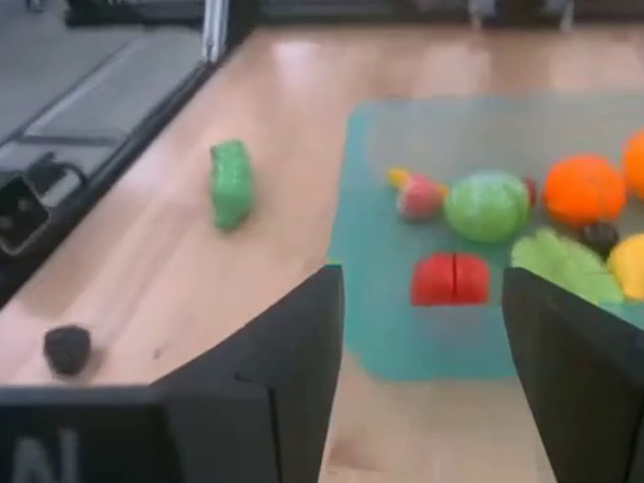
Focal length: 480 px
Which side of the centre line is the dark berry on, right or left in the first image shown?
left
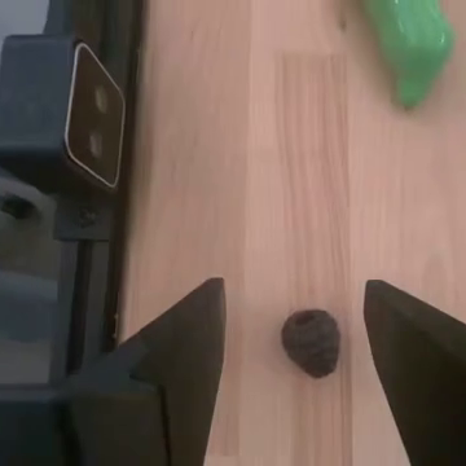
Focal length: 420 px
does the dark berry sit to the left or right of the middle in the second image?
right
